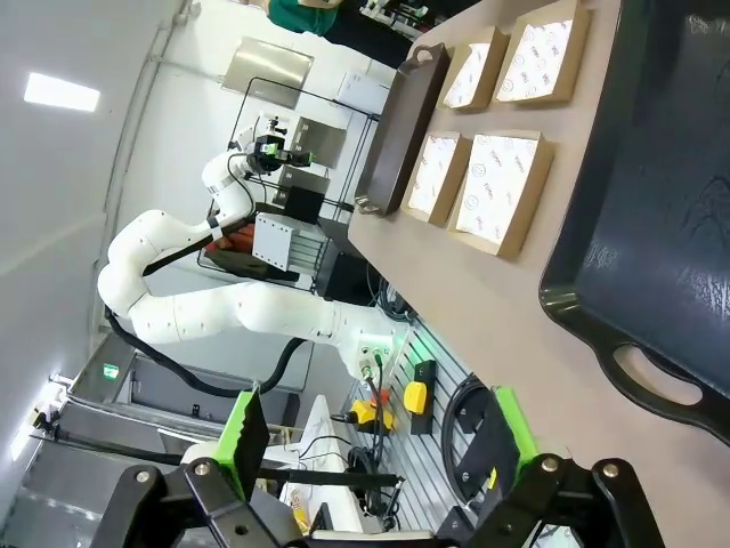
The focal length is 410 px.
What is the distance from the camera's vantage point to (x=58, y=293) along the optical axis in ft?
9.241

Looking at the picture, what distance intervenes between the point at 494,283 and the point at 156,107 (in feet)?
13.894

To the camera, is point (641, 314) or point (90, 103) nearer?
point (641, 314)

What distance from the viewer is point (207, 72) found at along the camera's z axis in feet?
11.759

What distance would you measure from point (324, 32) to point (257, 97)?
154.7 centimetres

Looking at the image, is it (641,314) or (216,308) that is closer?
(641,314)

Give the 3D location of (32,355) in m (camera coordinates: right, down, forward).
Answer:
(-2.630, 0.564, 2.471)

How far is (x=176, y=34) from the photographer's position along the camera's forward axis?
133.19 inches

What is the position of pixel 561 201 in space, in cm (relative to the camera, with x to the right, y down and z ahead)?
(20.2, -8.5, 39.0)

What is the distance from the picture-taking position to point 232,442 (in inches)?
4.02

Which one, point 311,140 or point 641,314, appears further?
point 311,140

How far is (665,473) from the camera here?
213mm

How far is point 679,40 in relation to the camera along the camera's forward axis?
0.808 feet

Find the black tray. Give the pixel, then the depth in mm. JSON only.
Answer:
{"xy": [673, 228], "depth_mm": 252}

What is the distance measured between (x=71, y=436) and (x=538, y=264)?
0.704m

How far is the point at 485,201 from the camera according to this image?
50.5 cm

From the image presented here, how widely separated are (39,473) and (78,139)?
261.7cm

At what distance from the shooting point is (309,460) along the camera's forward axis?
1.076 metres
